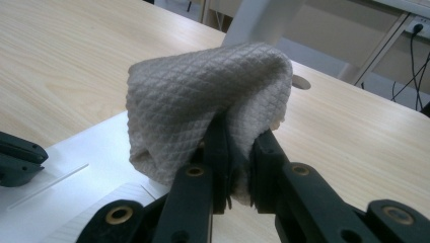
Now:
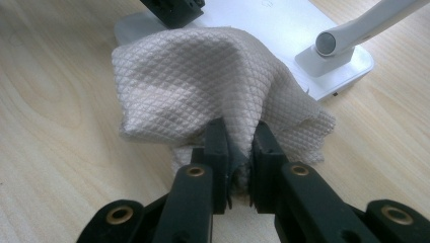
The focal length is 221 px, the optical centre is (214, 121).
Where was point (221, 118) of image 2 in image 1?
moved
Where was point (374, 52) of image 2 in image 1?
hidden
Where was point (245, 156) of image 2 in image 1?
moved
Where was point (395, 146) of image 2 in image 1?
[253, 228]
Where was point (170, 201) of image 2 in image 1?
on the gripper
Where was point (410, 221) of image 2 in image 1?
on the gripper
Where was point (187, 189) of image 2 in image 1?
on the gripper
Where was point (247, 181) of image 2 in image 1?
on the gripper
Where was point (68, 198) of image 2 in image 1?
out of view
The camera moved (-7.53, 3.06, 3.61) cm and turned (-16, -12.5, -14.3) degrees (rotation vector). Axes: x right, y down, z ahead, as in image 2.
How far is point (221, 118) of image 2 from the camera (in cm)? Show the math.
Same point in image 1: it moved, so can't triangulate
Depth ≈ 9.2 cm
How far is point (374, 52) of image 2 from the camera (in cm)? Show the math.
Same point in image 1: hidden, so can't triangulate
Depth ≈ 21.0 cm
